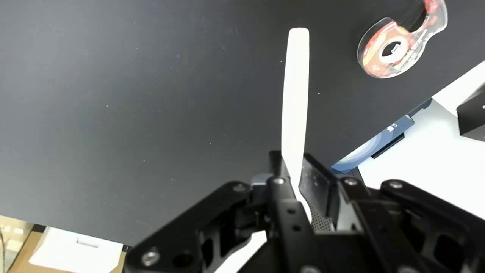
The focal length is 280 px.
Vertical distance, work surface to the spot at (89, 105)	0 mm
